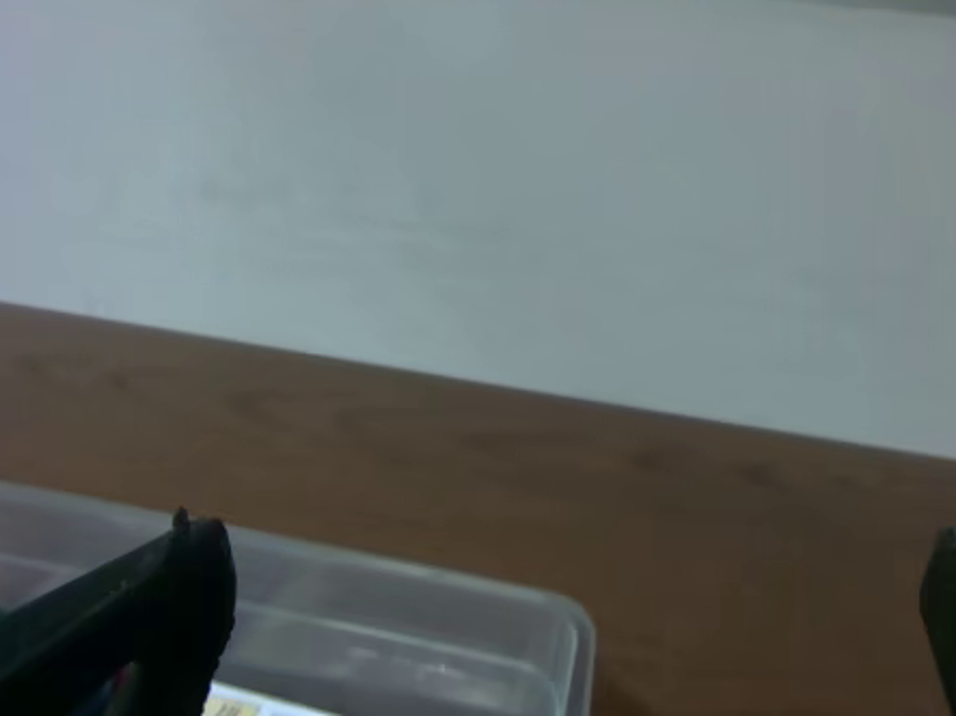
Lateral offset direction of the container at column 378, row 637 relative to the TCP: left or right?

The container at column 378, row 637? left.

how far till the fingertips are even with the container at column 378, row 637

148 millimeters in the pointing direction.

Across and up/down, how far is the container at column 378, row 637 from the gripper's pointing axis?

Move the gripper 87 millimeters to the left and 180 millimeters down.

